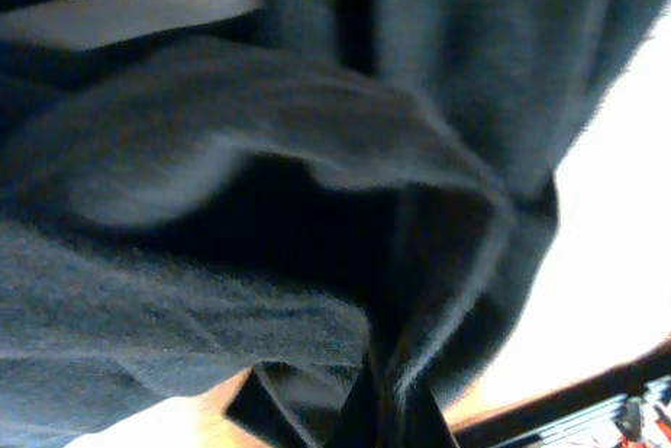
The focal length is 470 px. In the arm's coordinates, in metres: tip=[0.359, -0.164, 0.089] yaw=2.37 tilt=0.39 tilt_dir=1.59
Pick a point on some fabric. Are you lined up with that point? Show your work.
Fabric: at (244, 192)
Where the gripper would land: (330, 185)
Error right in the picture: about -0.025 m
Error up in the picture: about 0.003 m
Picture right, in the arm's axes = (cos(yaw), sin(yaw)) = (cos(2.37), sin(2.37)) = (-0.717, 0.697)
Picture up, in the arm's axes = (-sin(yaw), cos(yaw)) = (-0.697, -0.717)
Move = error right * picture right + error up * picture up = -0.025 * (-0.717, 0.697) + 0.003 * (-0.697, -0.717) = (0.016, -0.020) m
Target = tip + move = (0.359, -0.164) + (0.016, -0.020) = (0.375, -0.184) m
Distance to move = sqrt(0.016^2 + (-0.020)^2) = 0.026 m
Lined up (within 0.02 m)? 0.026 >= 0.02, so no
